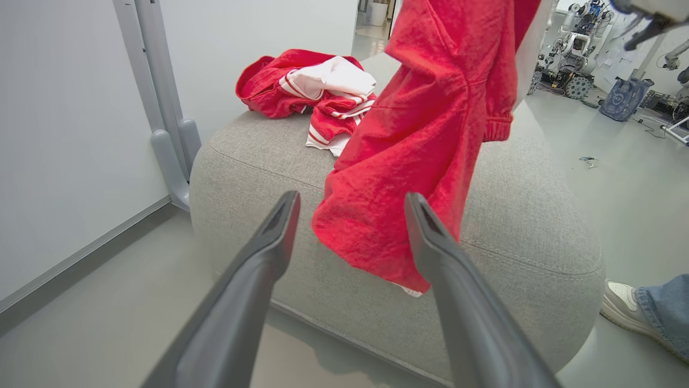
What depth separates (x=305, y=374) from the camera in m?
0.448

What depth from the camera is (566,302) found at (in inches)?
9.92

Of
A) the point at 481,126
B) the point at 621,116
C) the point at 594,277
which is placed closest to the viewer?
the point at 481,126

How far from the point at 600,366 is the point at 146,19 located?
1171mm

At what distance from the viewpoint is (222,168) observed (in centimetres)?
35.0

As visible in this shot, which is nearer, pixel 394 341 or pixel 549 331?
pixel 549 331

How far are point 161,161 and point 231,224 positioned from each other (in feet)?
1.175

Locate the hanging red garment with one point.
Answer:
[420,140]

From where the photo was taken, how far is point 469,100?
173 mm

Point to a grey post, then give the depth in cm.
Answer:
(162,102), 54.5 cm

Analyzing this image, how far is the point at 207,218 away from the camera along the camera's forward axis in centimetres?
38.4

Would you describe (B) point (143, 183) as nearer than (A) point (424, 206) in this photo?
No

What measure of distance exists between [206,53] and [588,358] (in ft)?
3.675

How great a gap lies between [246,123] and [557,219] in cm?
42.3

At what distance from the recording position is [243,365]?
0.061m

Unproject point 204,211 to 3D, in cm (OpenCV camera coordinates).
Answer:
(-21.1, 0.9, 38.4)

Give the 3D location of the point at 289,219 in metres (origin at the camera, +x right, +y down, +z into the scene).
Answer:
(-0.021, 0.005, 0.098)

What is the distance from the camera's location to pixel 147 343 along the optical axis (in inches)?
17.57

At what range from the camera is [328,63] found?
365 mm
